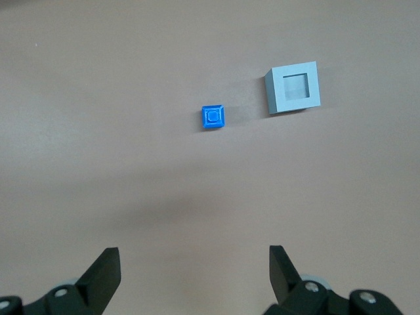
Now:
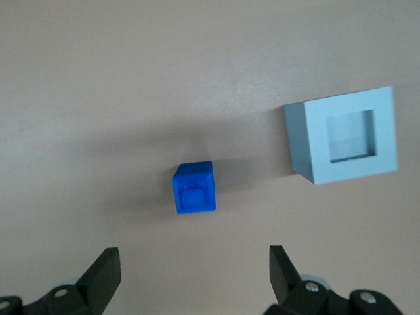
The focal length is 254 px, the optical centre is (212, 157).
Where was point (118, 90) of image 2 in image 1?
[171, 64]
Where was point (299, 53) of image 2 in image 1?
[273, 47]
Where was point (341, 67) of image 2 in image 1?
[297, 56]
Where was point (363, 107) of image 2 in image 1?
[301, 71]
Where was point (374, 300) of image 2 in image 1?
on the gripper
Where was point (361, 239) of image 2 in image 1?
[311, 158]
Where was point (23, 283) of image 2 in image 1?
[106, 179]
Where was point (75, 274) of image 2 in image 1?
[137, 175]
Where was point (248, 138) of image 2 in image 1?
[244, 94]
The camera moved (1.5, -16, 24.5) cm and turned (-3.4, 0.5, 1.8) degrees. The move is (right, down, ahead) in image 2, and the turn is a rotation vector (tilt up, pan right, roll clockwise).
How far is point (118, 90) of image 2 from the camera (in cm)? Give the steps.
Same point in image 1: (171, 64)
Lens distortion: small
With the camera's turn undone = (171, 64) rotated by (3.4, -0.5, -1.8) degrees = (164, 48)
Disparity in x = 164 − 118 = 46 px
Pixels from centre = 164 − 212 = -48 px
Depth = (focal length × move right − pixels from centre × move ahead) ÷ disparity = (254 × 1.5 − (-48) × 24.5) ÷ 46 = (381 − (-1176)) ÷ 46 = 1557 ÷ 46 = 33.8 cm
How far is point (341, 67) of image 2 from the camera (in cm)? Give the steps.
Same point in image 1: (297, 56)
Lens distortion: small
With the camera's turn undone = (297, 56) rotated by (3.4, -0.5, -1.8) degrees = (293, 36)
Disparity in x = 293 − 341 = -48 px
Pixels from centre = 293 − 212 = 81 px
Depth = (focal length × move right − pixels from centre × move ahead) ÷ disparity = (254 × 1.5 − 81 × 24.5) ÷ (-48) = (381 − 1984.5) ÷ (-48) = -1603.5 ÷ (-48) = 33.4 cm
